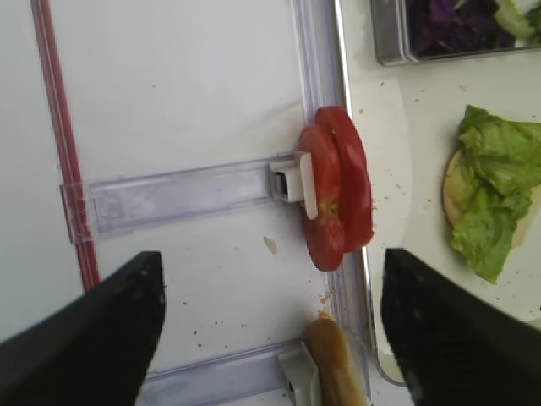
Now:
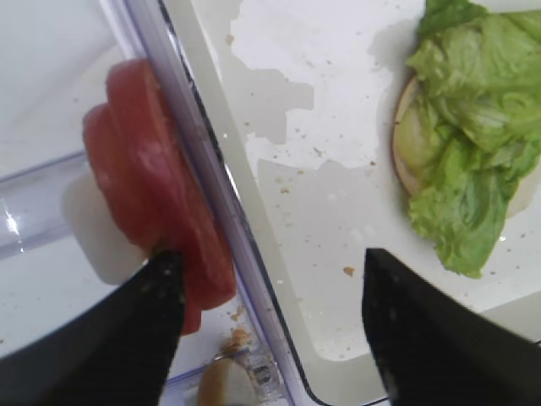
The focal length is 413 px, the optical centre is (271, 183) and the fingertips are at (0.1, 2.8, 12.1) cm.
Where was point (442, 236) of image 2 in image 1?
[473, 250]
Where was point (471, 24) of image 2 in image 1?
[495, 122]
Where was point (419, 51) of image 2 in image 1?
[467, 132]
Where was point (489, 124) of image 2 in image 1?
[504, 177]
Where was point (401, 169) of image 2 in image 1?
[449, 204]
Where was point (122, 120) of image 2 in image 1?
[338, 130]
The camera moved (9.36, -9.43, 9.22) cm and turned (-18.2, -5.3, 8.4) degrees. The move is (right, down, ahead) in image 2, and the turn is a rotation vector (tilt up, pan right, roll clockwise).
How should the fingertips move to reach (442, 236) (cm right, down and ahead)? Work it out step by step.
In image 1: (473, 250)
Lens distortion: small
Without the rotation = (473, 250) rotated by (18.2, 5.3, -8.4) degrees = (524, 83)
Disparity in y = 83 - 236 = -153 px
Pixels from centre = 83 - 183 = -100 px
Depth = (focal length * move down - pixels from centre * move ahead) / disparity = (413 * (-9.43) - (-100) * 9.22) / (-153) = (-3894.59 - (-922)) / (-153) = -2972.59 / (-153) = 19.4 cm
Right of the camera = (x - centre x) * depth / focal length = (442 - 271) * 19.4 / 413 = 8.0 cm
Down from the camera = (y - centre y) * depth / focal length = (236 - 183) * 19.4 / 413 = 2.5 cm
From the fingertips = (right, down, depth) - fingertips = (8.0, 2.5, 19.4) - (0.1, 2.8, 12.1) = (7.9, -0.3, 7.3) cm
Between the fingers? no
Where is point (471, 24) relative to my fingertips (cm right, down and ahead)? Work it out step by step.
In image 1: (495, 122)
Lens distortion: small
Without the rotation = (495, 122) rotated by (18.2, 5.3, -8.4) degrees = (556, -76)
Disparity in y = -76 - 24 = -100 px
Pixels from centre = -76 - 183 = -259 px
Depth = (focal length * move down - pixels from centre * move ahead) / disparity = (413 * (-9.43) - (-259) * 9.22) / (-100) = (-3894.59 - (-2387.98)) / (-100) = -1506.61 / (-100) = 15.1 cm
Right of the camera = (x - centre x) * depth / focal length = (471 - 271) * 15.1 / 413 = 7.3 cm
Down from the camera = (y - centre y) * depth / focal length = (24 - 183) * 15.1 / 413 = -5.8 cm
From the fingertips = (right, down, depth) - fingertips = (7.3, -5.8, 15.1) - (0.1, 2.8, 12.1) = (7.2, -8.6, 3.0) cm
Between the fingers? no
